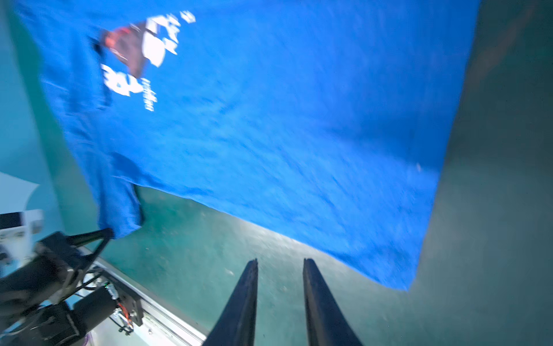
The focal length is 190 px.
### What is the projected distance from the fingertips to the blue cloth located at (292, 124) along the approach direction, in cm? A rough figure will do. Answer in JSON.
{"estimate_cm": 10}

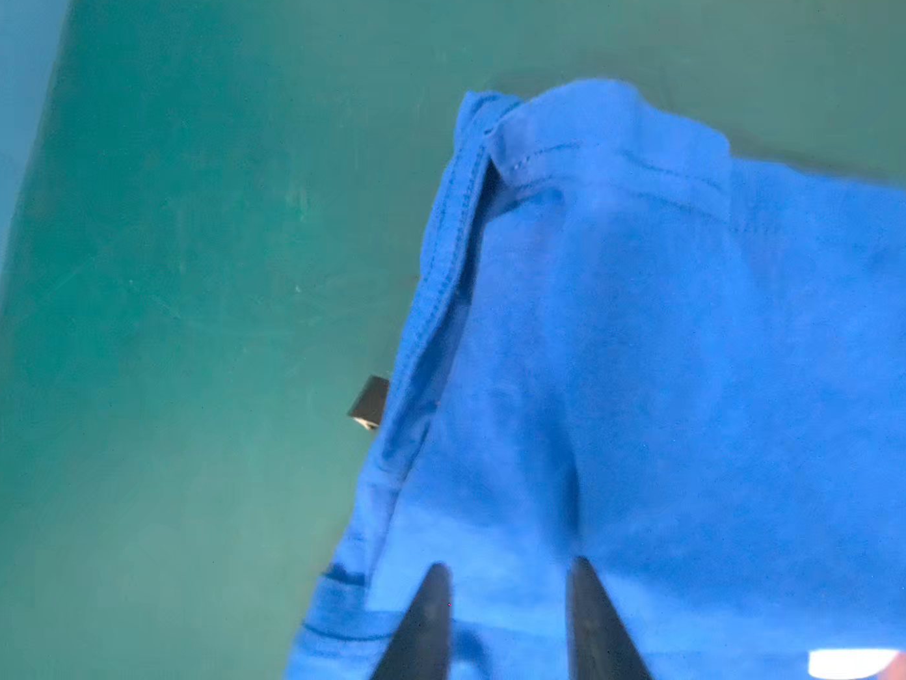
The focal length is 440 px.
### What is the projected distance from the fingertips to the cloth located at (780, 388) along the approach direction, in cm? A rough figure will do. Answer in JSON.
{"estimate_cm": 4}

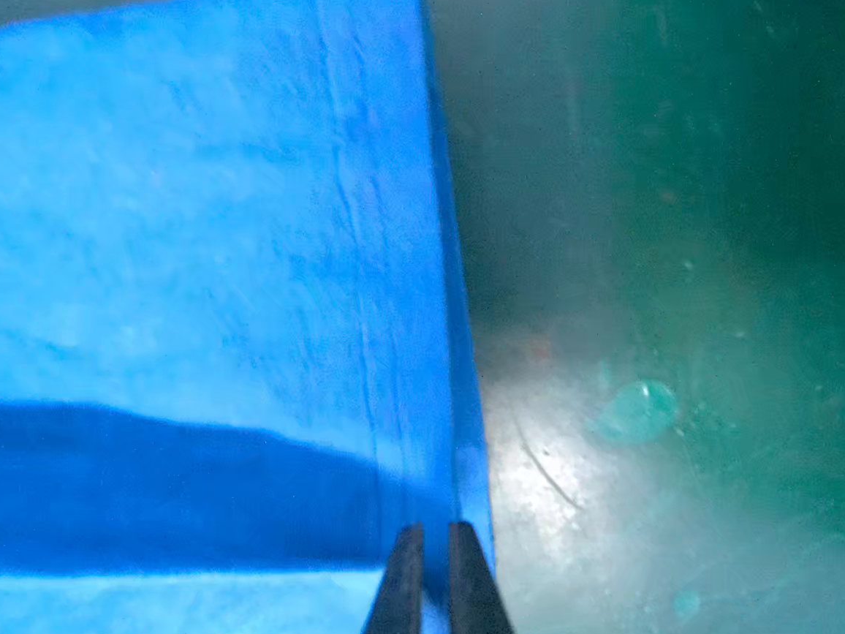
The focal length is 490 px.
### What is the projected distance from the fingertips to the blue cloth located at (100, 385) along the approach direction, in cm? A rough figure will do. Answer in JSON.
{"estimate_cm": 3}

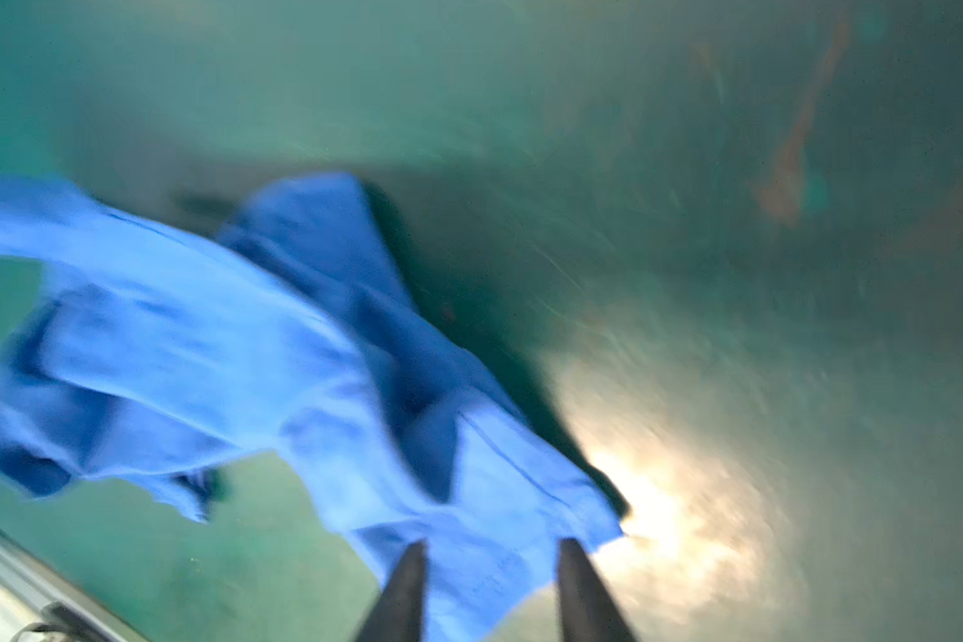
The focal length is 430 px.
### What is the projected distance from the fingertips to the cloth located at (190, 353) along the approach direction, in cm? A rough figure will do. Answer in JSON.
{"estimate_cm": 12}

